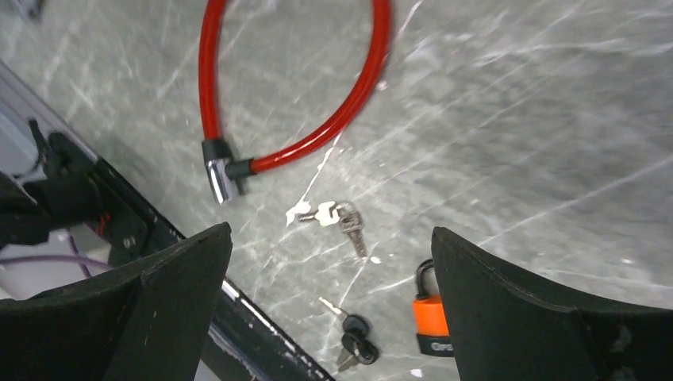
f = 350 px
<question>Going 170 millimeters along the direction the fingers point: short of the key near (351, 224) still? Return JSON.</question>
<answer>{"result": false}</answer>
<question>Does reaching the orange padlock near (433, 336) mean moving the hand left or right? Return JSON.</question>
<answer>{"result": "right"}</answer>
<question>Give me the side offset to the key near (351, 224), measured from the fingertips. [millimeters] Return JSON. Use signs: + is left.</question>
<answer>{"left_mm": -13}</answer>
